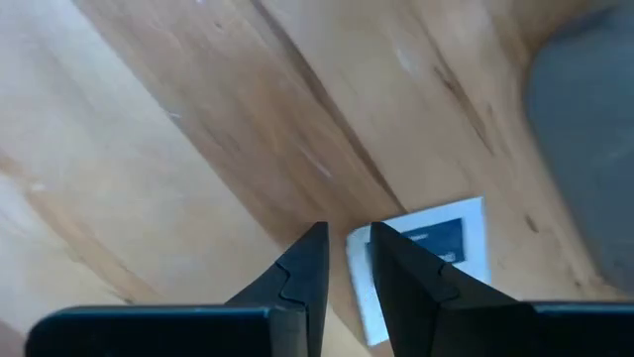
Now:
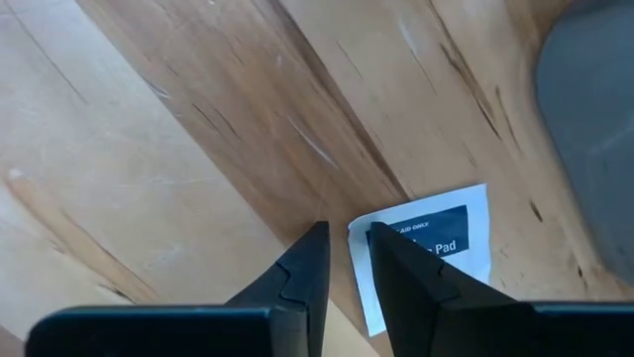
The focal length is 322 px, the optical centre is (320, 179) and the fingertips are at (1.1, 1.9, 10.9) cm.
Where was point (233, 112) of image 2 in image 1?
[238, 130]
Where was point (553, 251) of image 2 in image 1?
[550, 262]
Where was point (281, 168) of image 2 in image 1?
[283, 181]
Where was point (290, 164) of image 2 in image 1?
[292, 177]
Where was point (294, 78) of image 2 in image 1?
[295, 99]
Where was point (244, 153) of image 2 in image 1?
[248, 168]
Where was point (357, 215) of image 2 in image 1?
[355, 226]
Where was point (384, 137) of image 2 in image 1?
[382, 154]
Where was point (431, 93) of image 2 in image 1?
[425, 112]
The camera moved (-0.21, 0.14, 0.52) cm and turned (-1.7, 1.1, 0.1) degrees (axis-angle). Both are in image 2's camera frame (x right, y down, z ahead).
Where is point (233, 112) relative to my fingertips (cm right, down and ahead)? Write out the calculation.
Same point in image 1: (238, 130)
Lens distortion: small
Corrected for the turn = (238, 130) rotated by (1.7, -1.1, -0.1) degrees = (231, 120)
Parallax in y = 120 - 112 = 8 px, too small to triangulate
Estimated depth ≈ 9.4 cm
Right of the camera = (x - centre x) · depth / focal length = (233 - 320) · 9.4 / 322 = -2.5 cm
Down from the camera = (y - centre y) · depth / focal length = (112 - 179) · 9.4 / 322 = -2.0 cm
Offset = (right, down, depth) - fingertips = (-2.5, -2.0, 9.4) - (1.1, 1.9, 10.9) = (-3.6, -3.9, -1.5) cm
Would closing now pinch that exact spot? no
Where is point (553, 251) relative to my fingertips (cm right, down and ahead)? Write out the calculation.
Same point in image 1: (550, 262)
Lens distortion: small
Corrected for the turn = (550, 262) rotated by (1.7, -1.1, -0.1) degrees = (539, 250)
Parallax in x = 539 - 553 = -14 px
Pixels from centre = 539 - 320 = 219 px
Depth = (focal length · move right - pixels from centre · move ahead) / parallax = (322 · (-0.21) - 219 · 0.52) / (-14) = (-67.62 - 113.88) / (-14) = -181.5 / (-14) = 13.0 cm
Right of the camera = (x - centre x) · depth / focal length = (553 - 320) · 13.0 / 322 = 9.4 cm
Down from the camera = (y - centre y) · depth / focal length = (251 - 179) · 13.0 / 322 = 2.9 cm
Offset = (right, down, depth) - fingertips = (9.4, 2.9, 13.0) - (1.1, 1.9, 10.9) = (8.3, 1.0, 2.1) cm
Would closing now pinch that exact spot? no
